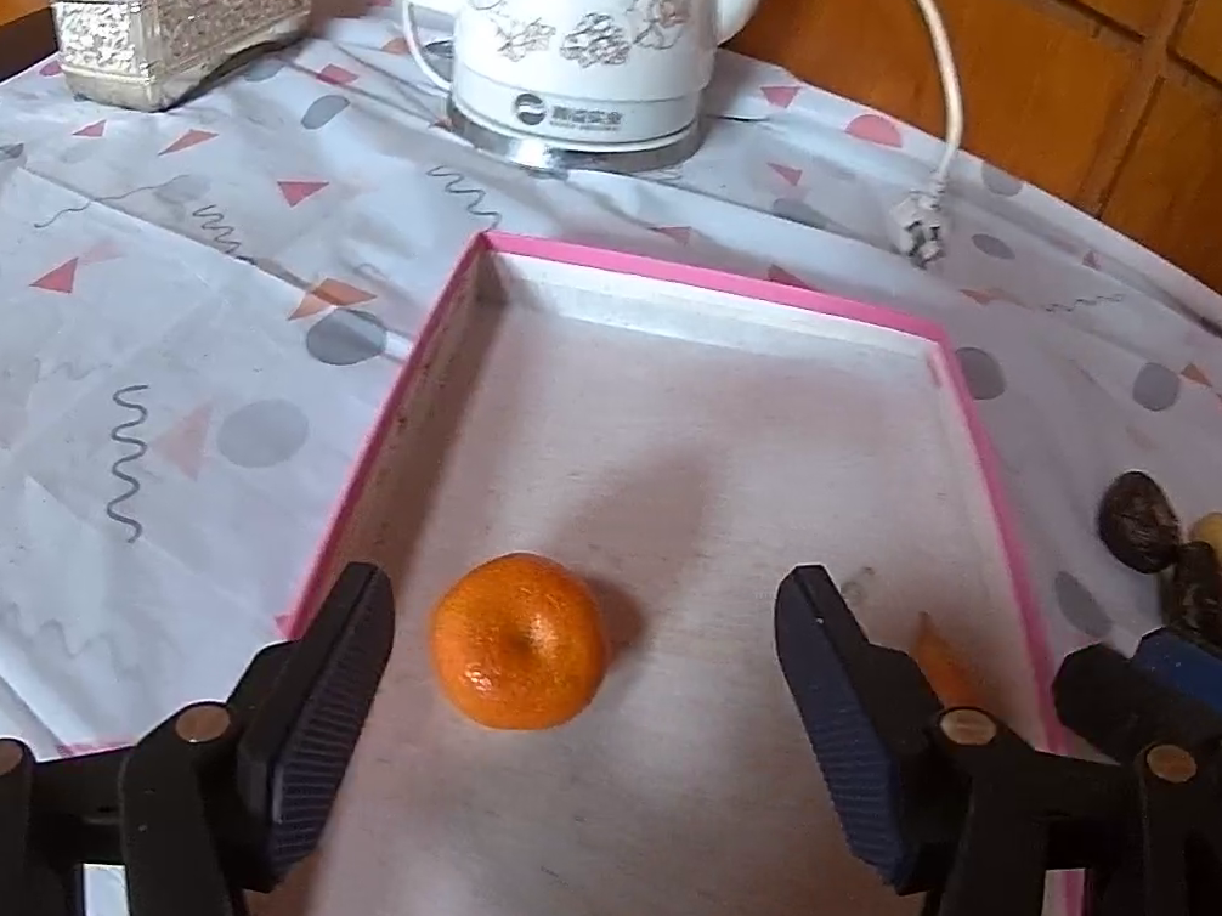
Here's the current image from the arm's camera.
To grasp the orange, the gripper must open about 4cm.
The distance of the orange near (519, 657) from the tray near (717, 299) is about 17cm.
